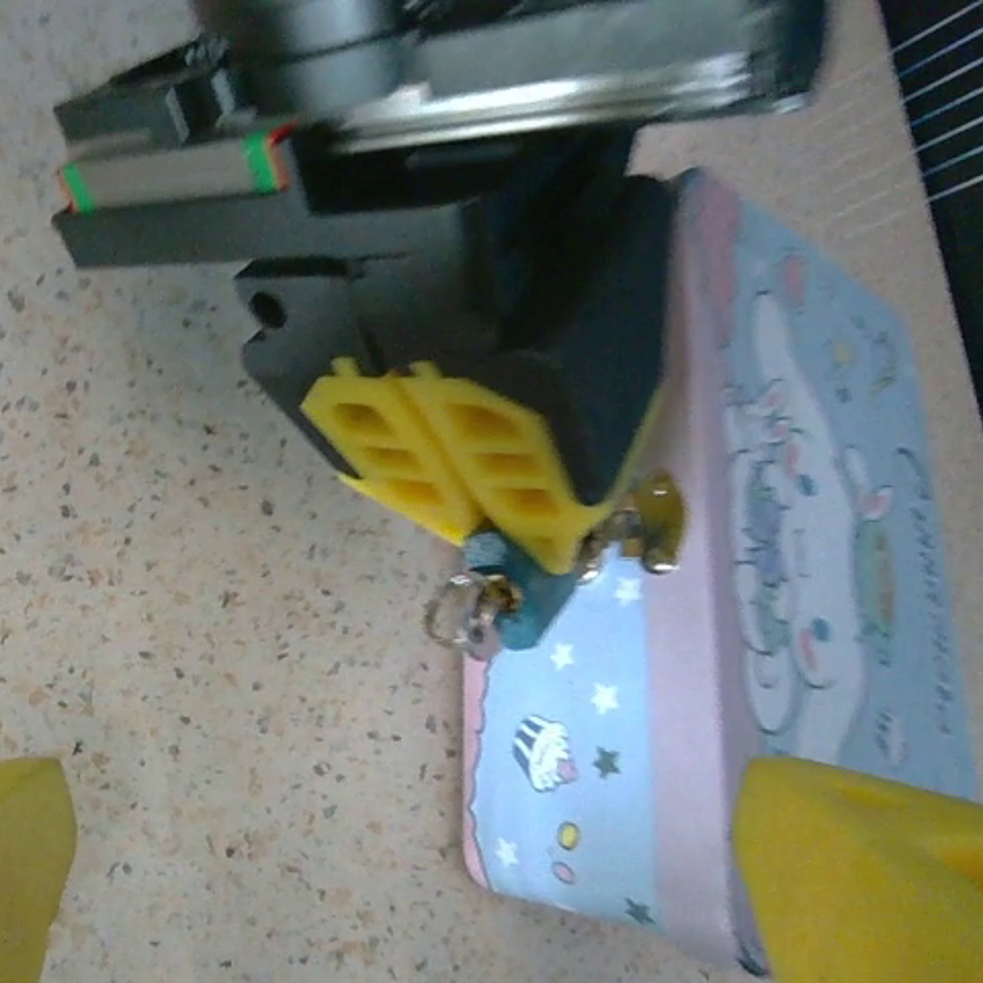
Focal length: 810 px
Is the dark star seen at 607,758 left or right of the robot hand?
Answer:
right
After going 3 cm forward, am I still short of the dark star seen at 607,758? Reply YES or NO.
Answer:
YES
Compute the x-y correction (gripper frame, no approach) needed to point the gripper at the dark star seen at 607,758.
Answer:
4.6 cm to the right, 5.6 cm down
